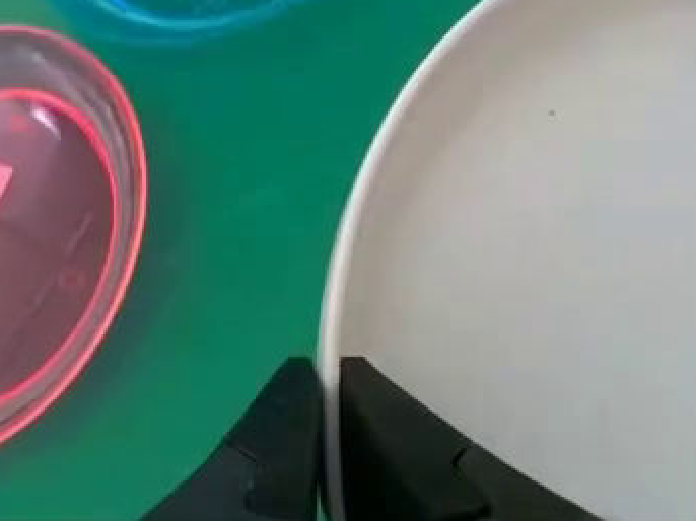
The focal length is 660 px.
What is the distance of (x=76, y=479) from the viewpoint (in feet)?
0.603

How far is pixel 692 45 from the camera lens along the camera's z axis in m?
0.141

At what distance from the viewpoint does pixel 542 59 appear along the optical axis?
13.5 cm

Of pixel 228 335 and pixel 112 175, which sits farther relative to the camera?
pixel 112 175

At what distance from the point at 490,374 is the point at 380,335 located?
0.021 metres

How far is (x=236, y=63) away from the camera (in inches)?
8.65

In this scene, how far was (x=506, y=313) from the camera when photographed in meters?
0.126

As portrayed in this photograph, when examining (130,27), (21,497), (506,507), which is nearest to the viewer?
(506,507)

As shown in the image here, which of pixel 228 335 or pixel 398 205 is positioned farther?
pixel 228 335

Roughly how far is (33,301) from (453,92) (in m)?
0.152

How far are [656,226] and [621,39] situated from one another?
1.49 inches

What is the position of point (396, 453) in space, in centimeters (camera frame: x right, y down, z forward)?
(0.5, 2.1, 7.3)

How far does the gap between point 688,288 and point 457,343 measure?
0.152ft

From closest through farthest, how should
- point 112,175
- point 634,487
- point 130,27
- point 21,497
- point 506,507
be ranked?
point 506,507, point 634,487, point 21,497, point 112,175, point 130,27

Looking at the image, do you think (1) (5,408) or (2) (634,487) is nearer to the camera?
(2) (634,487)

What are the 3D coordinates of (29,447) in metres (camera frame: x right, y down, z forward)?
(-0.098, 0.058, 0.190)

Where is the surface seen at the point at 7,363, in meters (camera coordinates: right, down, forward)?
(-0.110, 0.033, 0.199)

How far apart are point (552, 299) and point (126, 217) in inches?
5.20

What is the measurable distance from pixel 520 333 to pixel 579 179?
3.3 centimetres

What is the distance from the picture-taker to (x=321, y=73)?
212 mm

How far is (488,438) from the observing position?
0.121m

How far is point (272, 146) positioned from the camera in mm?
207

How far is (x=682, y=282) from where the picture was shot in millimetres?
133
